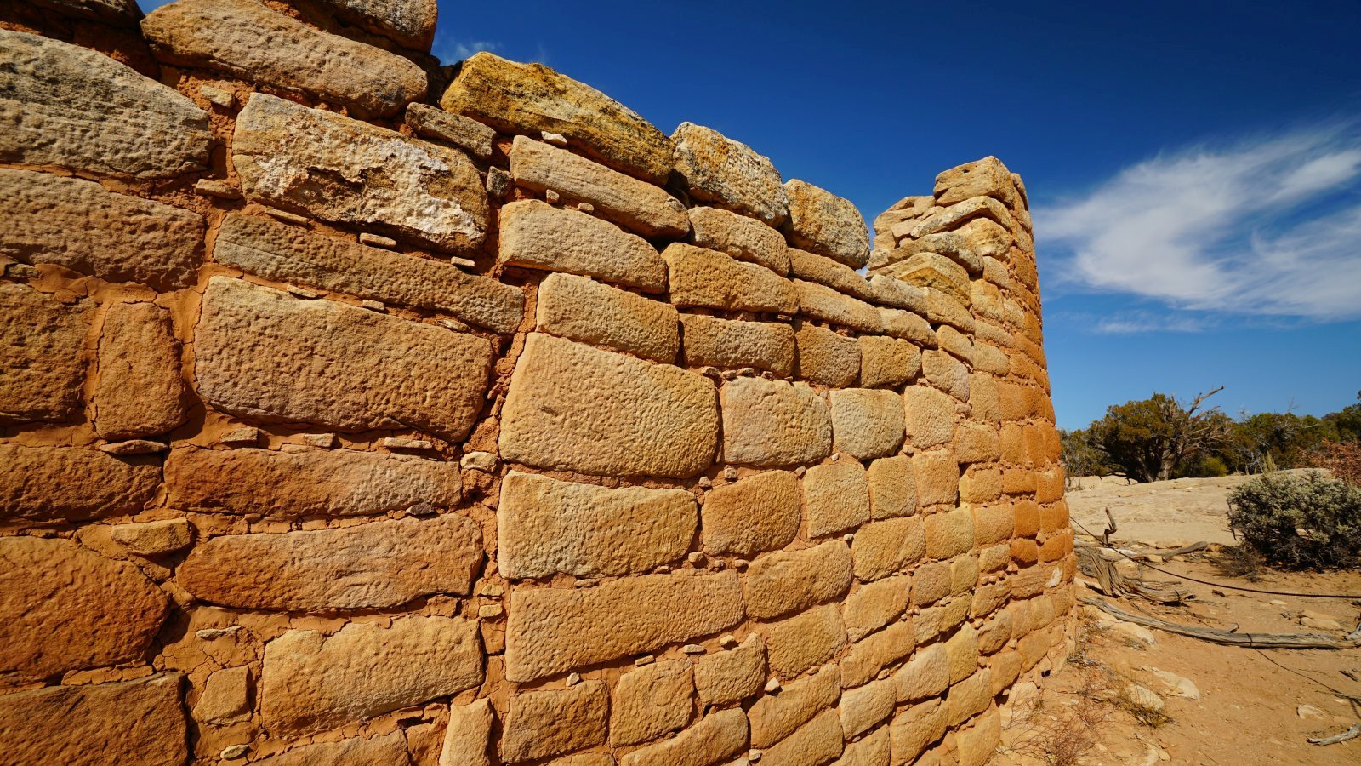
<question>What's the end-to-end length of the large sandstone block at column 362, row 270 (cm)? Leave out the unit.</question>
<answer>42.2</answer>
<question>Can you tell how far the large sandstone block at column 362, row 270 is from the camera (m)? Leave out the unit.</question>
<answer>0.872</answer>
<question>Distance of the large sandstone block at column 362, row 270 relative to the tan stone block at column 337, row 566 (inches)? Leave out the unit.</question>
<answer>15.2</answer>
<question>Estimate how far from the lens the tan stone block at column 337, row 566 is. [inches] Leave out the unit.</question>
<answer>32.3</answer>
